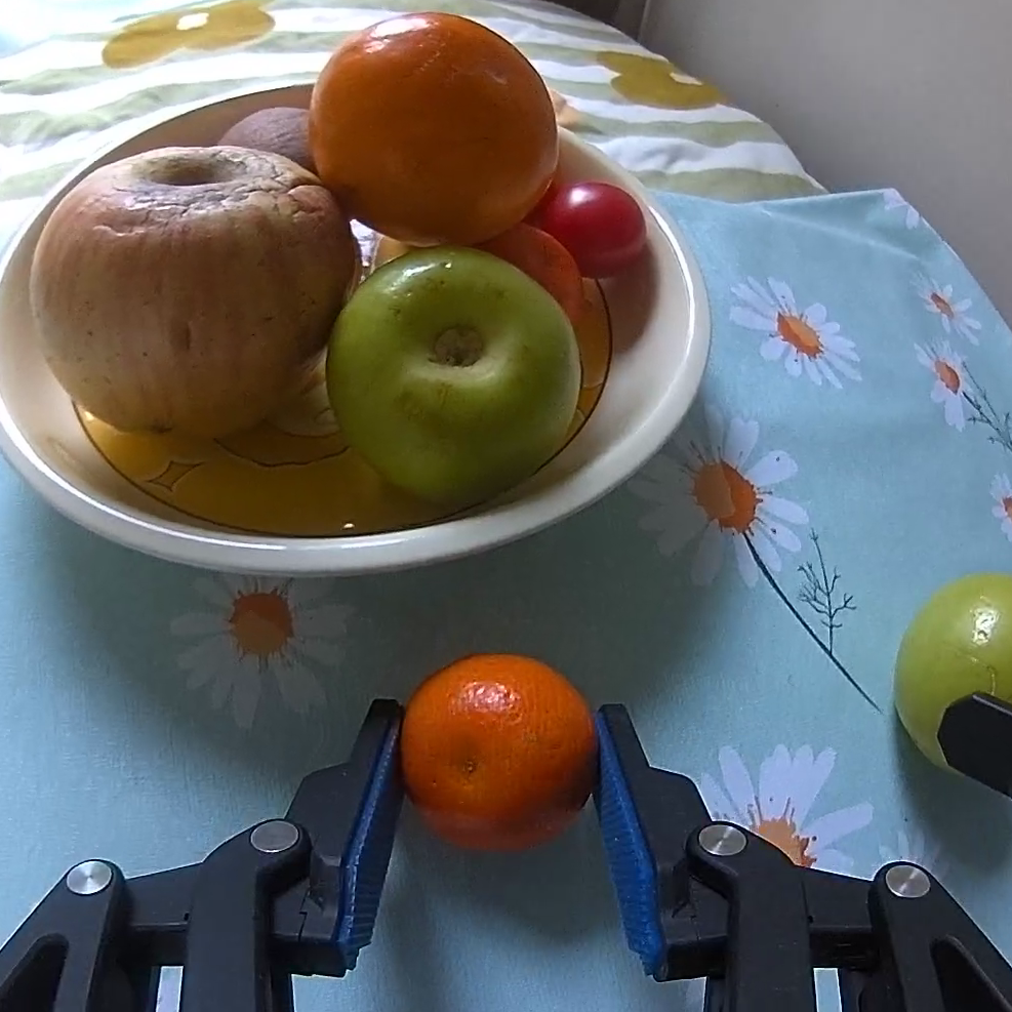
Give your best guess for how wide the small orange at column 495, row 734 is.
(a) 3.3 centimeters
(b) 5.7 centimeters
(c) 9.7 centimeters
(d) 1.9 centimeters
(a) 3.3 centimeters
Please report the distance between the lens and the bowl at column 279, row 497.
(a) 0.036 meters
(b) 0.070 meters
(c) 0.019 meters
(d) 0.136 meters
(d) 0.136 meters
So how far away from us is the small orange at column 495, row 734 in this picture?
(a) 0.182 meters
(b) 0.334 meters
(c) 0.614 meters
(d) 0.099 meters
(d) 0.099 meters
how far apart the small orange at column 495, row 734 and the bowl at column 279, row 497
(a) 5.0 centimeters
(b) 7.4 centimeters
(b) 7.4 centimeters
